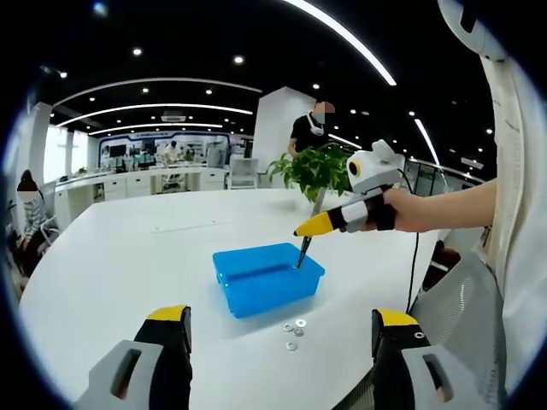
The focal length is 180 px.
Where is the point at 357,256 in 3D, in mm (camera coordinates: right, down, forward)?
(207, 96, 468)

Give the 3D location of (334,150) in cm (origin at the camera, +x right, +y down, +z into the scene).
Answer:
(22.9, -32.2, 74.3)

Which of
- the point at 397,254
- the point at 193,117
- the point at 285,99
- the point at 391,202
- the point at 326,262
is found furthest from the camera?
the point at 193,117

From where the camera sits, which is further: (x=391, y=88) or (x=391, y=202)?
(x=391, y=88)

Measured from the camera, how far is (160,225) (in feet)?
1.65

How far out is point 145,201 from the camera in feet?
2.41

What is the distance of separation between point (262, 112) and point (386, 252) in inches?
149.98

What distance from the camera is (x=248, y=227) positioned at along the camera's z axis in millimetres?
579

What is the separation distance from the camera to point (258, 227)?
0.59 m

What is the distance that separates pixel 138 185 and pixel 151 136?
11.648 ft

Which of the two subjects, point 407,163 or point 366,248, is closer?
point 366,248

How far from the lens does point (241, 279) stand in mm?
322

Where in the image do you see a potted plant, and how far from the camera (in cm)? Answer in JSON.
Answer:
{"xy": [317, 167], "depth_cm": 69.4}

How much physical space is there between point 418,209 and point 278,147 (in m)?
3.08

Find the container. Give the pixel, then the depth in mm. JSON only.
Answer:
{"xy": [266, 278], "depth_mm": 338}

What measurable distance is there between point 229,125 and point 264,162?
2635 mm

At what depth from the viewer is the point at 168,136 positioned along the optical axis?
418.7 cm

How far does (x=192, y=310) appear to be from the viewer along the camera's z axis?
0.23m

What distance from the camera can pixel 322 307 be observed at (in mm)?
279
